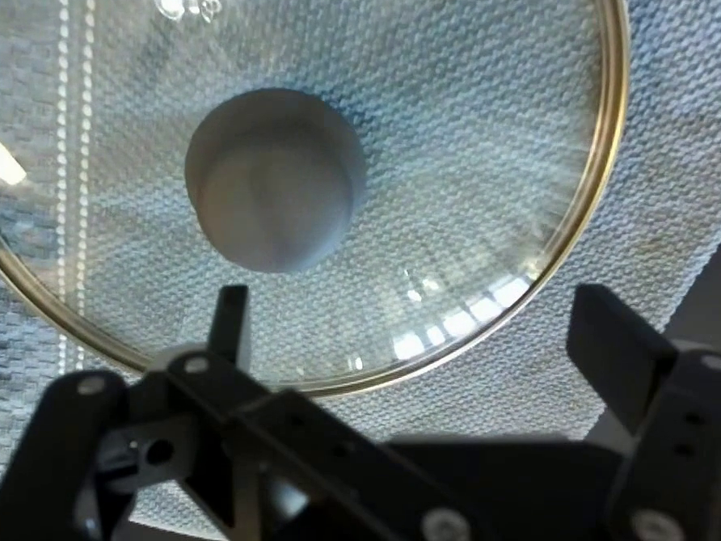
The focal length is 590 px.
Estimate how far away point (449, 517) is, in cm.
7.0
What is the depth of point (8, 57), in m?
0.216
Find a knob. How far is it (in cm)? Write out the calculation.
Position in the image: (276, 184)
Edge pixels: (274, 88), (274, 273)
Apparent size = 273 − 88 = 185 px
True size ≈ 6.2 cm
Distance = focal length × true size / apparent size = 590 × 6.2 / 185 = 19.8 cm
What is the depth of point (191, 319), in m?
0.280
